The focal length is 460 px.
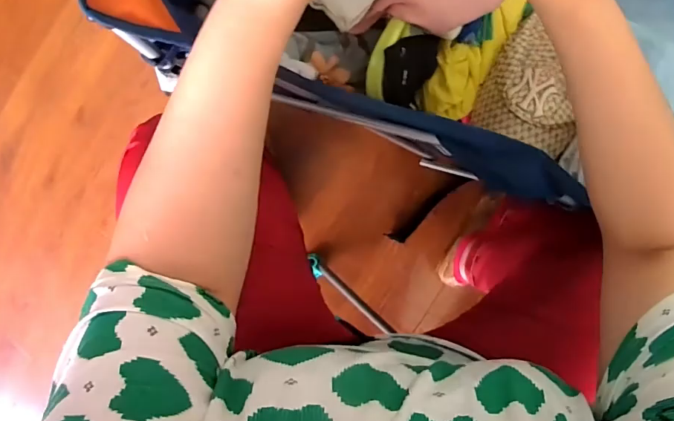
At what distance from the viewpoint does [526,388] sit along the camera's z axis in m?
0.281

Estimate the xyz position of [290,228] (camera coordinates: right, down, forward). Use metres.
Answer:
(-0.047, 0.019, 0.463)

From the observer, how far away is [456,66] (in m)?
0.605

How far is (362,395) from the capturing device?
0.884 ft

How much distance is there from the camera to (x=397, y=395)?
0.274 metres

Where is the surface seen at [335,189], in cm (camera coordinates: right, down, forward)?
(-0.3, -4.3, 91.0)

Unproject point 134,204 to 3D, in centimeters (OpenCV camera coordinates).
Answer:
(-14.4, 0.2, 30.8)

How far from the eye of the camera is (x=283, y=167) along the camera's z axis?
883 millimetres

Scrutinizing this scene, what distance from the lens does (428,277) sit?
3.148 feet

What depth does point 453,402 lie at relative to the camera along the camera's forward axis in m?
0.272

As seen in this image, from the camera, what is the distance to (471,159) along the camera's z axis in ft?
1.381

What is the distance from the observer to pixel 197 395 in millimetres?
251

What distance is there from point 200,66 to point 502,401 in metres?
0.294

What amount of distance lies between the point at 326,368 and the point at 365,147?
684mm
